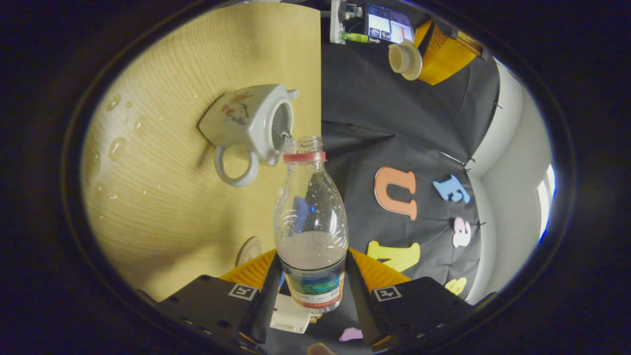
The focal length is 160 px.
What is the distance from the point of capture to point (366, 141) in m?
1.026

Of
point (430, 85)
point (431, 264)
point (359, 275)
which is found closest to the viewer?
point (359, 275)

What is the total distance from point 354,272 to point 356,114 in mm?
1094

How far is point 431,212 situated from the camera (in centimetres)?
78.3

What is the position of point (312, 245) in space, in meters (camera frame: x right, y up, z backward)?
(-0.003, -0.050, -0.100)

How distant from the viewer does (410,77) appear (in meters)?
0.205

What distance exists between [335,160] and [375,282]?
846mm

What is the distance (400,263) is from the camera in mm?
595

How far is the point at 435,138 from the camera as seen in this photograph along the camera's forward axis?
0.969m

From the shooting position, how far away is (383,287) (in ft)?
0.227

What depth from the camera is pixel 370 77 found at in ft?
2.398

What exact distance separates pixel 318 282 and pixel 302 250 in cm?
3.8

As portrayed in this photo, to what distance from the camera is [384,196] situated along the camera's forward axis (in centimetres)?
79.8

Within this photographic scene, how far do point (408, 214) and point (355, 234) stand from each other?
0.358 metres

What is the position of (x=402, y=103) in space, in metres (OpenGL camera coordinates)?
(0.561, 0.582, -0.808)

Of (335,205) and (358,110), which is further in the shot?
(358,110)

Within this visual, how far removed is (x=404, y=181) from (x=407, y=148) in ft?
1.160

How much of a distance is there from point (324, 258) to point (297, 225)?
3.4 centimetres

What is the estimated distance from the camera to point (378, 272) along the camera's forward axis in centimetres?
8.8

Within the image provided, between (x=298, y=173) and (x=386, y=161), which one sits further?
(x=386, y=161)

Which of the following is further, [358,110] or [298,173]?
[358,110]

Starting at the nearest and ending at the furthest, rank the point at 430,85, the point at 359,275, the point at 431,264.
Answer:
the point at 359,275 < the point at 431,264 < the point at 430,85

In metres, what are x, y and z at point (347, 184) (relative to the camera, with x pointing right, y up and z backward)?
(0.158, -0.016, -0.813)
